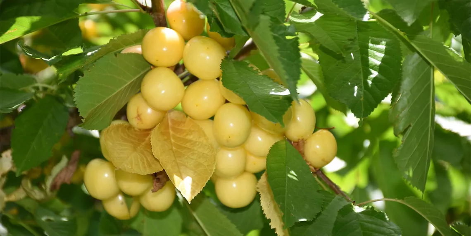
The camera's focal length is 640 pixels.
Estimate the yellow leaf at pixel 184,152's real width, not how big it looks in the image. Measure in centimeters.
2.7 cm
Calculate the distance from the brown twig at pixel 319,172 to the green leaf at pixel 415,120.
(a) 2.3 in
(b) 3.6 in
a
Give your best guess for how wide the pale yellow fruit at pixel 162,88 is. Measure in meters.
0.022 m
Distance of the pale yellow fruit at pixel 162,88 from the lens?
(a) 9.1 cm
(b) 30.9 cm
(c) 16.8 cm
b
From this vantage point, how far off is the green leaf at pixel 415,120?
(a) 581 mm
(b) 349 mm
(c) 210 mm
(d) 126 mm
b
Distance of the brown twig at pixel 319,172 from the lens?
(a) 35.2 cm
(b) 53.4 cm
a
